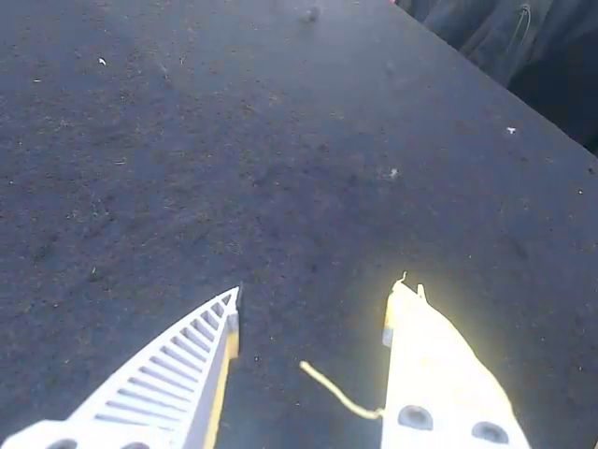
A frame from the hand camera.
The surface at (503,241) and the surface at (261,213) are 164 mm apart.
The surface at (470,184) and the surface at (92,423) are 291 mm apart.
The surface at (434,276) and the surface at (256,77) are 189 mm apart.
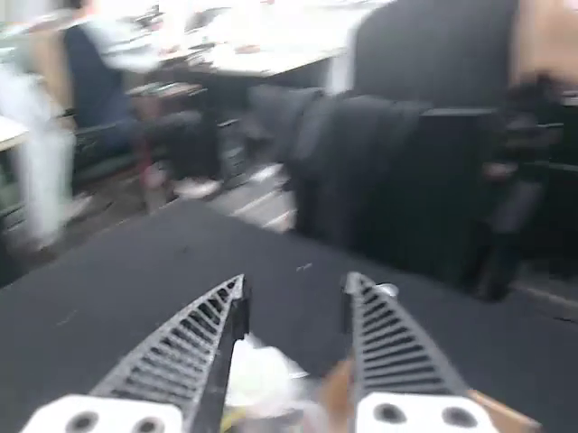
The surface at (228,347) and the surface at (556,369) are 423 mm apart.
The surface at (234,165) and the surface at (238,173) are 53 mm apart.
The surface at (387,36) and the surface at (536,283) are 1076 mm apart.
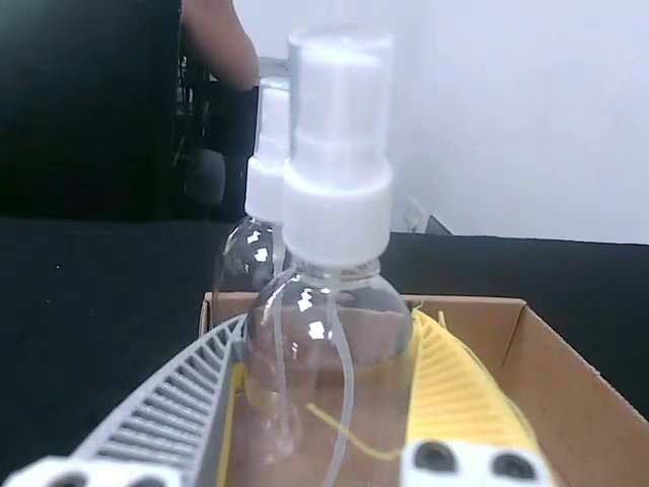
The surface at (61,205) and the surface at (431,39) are 1044 mm apart.
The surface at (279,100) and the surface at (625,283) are 411 mm apart.
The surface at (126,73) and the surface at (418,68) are 998 mm apart.
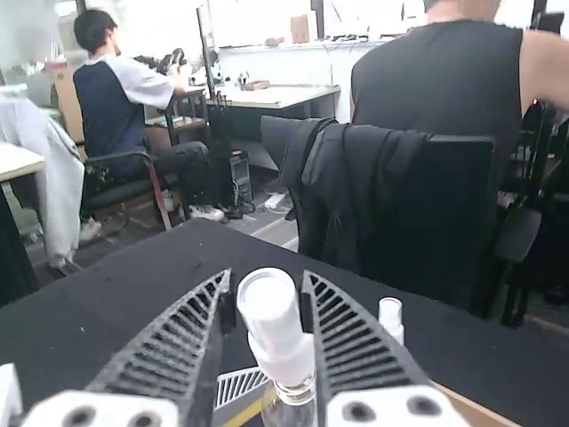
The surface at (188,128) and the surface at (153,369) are 2398 mm apart.
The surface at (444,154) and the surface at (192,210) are 1792 mm apart.
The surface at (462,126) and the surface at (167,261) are 545 mm apart.
